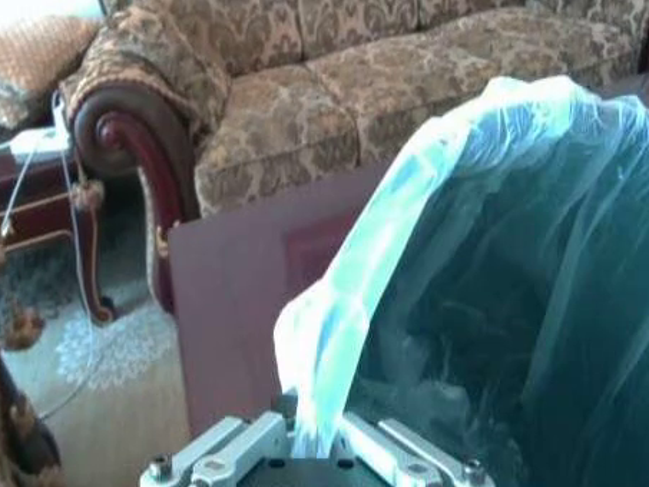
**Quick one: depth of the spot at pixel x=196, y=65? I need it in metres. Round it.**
1.5 m

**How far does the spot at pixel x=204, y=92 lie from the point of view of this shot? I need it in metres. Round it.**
1.5 m

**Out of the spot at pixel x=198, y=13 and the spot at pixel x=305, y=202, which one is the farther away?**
the spot at pixel x=198, y=13

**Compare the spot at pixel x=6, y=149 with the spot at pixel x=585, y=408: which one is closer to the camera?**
the spot at pixel x=585, y=408

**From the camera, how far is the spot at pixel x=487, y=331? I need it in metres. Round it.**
0.3 m

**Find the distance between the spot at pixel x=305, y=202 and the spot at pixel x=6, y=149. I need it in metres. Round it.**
1.1 m

